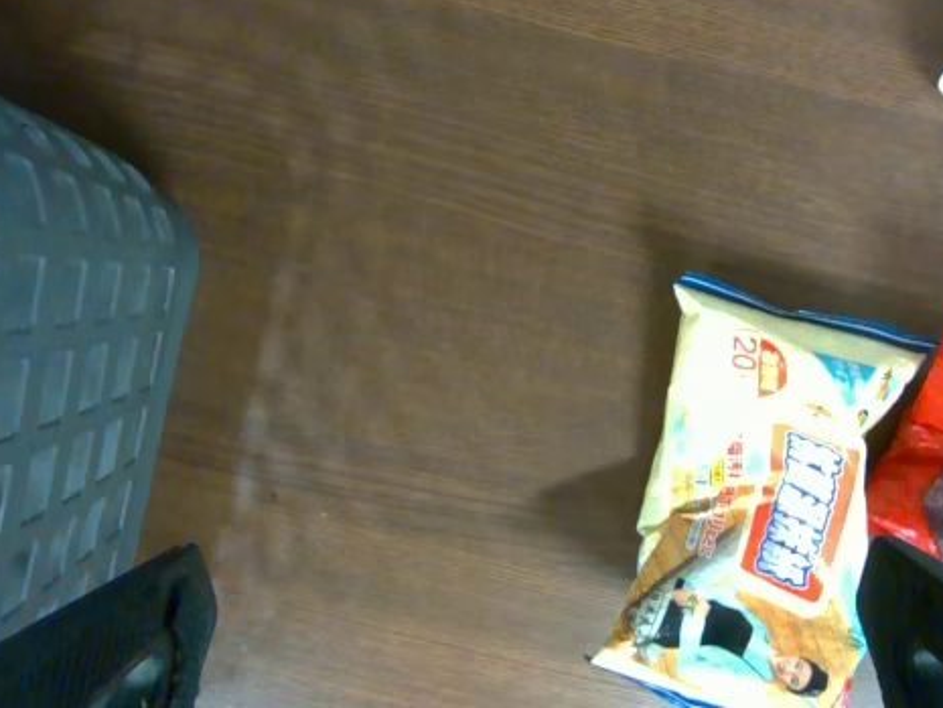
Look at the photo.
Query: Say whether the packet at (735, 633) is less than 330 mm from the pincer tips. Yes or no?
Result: Yes
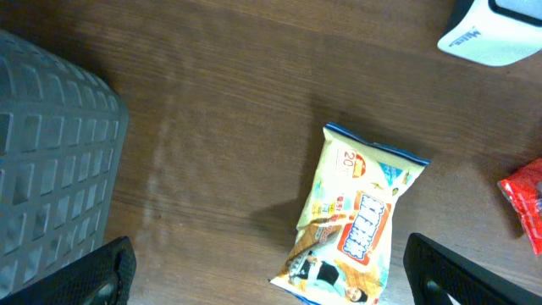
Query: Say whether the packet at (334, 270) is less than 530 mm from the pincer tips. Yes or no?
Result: Yes
